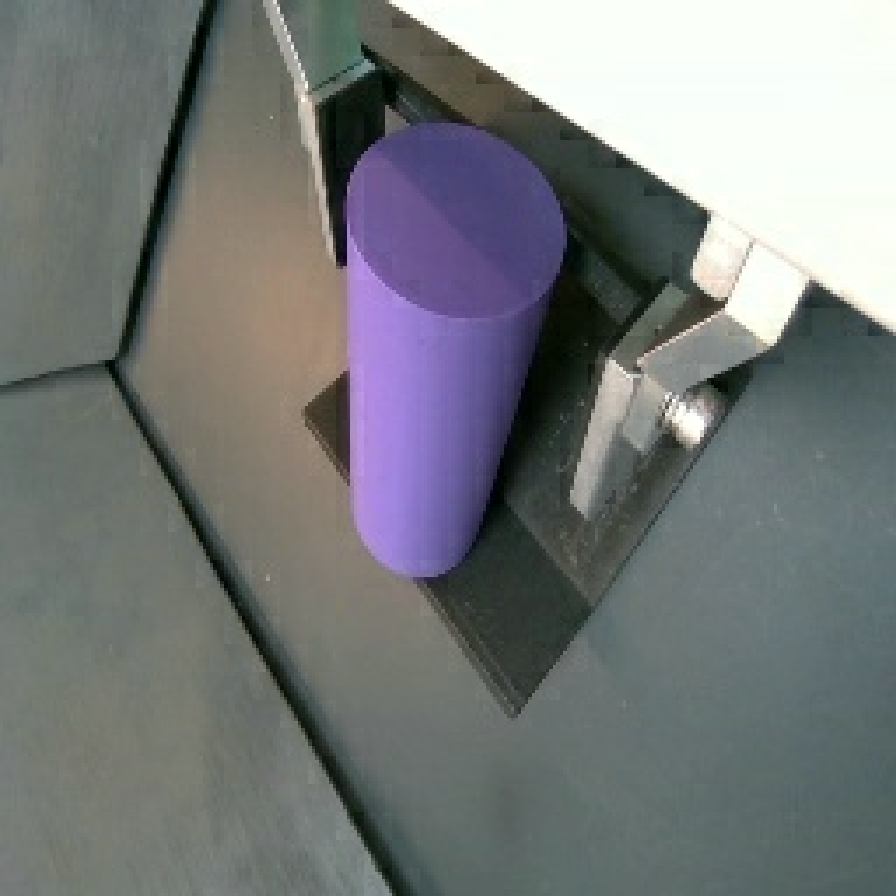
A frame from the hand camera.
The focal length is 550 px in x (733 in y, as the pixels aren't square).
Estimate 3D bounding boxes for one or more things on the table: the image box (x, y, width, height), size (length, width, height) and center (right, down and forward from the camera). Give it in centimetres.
- purple cylinder: [346, 122, 221, 456]; [10.1, 4.6, 10.3]; [0.8, -1.0, 16.1] cm

